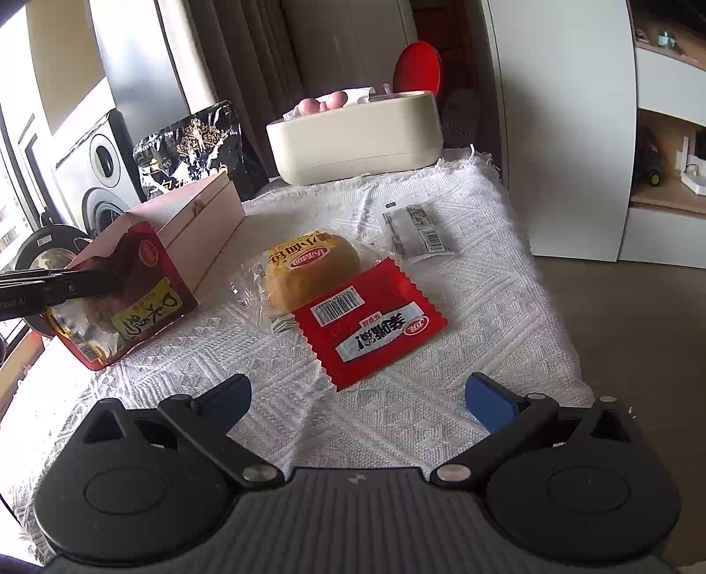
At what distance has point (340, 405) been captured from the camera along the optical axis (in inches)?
6.33

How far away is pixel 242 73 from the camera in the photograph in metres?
0.525

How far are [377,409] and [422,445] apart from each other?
0.030 m

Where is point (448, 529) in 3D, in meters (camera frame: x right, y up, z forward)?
(0.015, -0.038, 0.043)

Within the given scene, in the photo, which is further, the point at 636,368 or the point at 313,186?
the point at 636,368

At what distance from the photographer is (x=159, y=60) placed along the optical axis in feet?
1.580

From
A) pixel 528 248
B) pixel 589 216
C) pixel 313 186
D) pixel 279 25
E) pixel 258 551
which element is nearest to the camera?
pixel 258 551

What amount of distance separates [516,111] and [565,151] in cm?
18.9

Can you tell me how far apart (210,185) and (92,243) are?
0.198 meters

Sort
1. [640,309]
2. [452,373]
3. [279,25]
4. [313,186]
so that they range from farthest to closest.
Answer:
[640,309] > [279,25] > [313,186] > [452,373]

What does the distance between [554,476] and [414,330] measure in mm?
136

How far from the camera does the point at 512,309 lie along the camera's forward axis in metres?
0.184

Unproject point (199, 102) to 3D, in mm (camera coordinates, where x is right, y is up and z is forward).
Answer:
(-293, 364, 478)

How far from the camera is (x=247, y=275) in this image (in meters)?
0.284

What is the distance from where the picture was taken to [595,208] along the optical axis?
2.712 feet

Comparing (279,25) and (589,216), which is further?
(589,216)

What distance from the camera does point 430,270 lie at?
0.757ft

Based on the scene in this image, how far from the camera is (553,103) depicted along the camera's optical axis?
68.1cm

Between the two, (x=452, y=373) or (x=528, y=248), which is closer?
(x=452, y=373)

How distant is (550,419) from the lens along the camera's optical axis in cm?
7.1

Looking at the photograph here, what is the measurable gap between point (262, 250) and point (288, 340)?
14.0cm

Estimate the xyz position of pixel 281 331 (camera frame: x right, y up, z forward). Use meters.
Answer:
(-0.050, -0.021, 0.213)

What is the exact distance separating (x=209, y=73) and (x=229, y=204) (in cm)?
30.9
